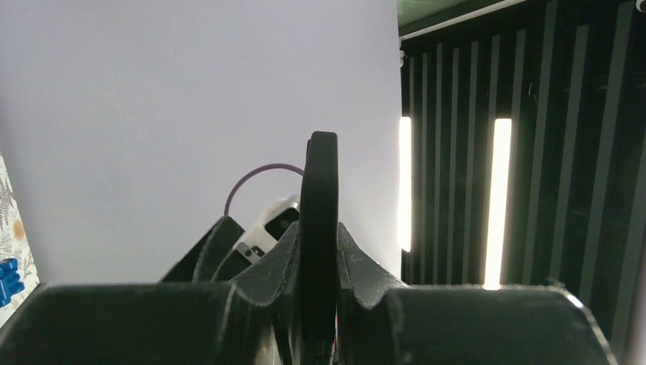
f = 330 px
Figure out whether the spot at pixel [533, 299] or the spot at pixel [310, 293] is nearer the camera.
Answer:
spot at pixel [533, 299]
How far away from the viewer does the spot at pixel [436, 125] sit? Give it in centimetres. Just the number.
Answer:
249
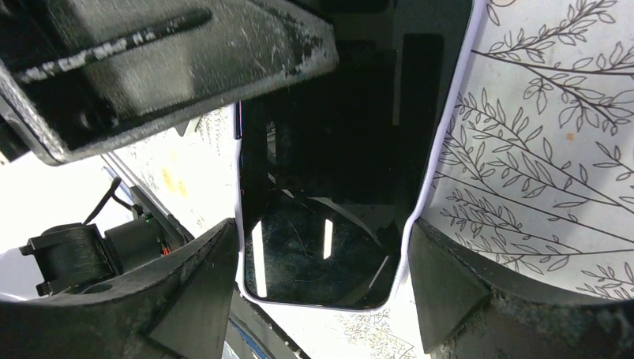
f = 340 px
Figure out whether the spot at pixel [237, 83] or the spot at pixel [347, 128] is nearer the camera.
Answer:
spot at pixel [237, 83]
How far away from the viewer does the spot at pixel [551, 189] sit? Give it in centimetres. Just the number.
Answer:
10
